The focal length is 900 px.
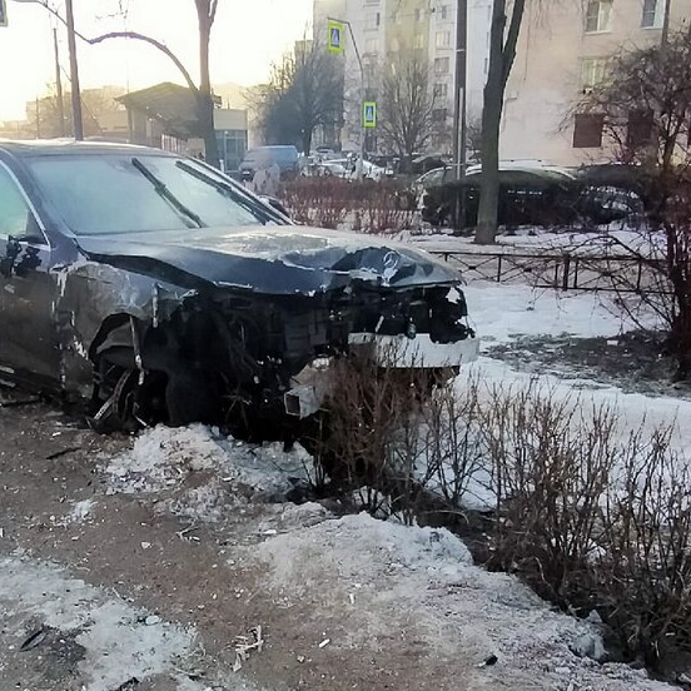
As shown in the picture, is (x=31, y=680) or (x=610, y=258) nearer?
(x=31, y=680)

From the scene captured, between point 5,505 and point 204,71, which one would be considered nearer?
point 5,505

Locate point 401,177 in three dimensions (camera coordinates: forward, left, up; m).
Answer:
(26.42, -1.50, 4.62)

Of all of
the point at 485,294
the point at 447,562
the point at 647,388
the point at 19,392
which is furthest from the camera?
the point at 485,294

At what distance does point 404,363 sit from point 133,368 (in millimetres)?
1413

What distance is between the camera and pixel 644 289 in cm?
952

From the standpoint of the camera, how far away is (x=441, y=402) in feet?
13.7

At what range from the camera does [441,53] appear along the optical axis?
3134 inches

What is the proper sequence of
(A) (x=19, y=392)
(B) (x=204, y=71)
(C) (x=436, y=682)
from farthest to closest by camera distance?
(B) (x=204, y=71) → (A) (x=19, y=392) → (C) (x=436, y=682)

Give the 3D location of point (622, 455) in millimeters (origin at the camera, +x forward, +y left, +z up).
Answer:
(3998, -1204, -492)

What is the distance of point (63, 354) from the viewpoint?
4.93 metres

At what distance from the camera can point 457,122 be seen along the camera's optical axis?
23.0m

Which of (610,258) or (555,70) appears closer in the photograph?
(610,258)

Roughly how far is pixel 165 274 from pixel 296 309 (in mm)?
683

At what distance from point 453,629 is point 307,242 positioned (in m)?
2.44

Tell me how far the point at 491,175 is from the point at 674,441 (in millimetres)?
12822

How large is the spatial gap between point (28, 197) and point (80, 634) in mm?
2970

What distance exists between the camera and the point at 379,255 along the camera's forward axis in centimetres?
484

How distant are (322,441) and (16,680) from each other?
78.4 inches

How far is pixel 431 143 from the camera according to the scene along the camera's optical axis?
52.3m

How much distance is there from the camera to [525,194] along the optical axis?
21.0 metres

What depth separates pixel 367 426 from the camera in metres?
4.14

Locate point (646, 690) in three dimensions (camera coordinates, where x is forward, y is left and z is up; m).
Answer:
(2.66, -0.90, -1.04)
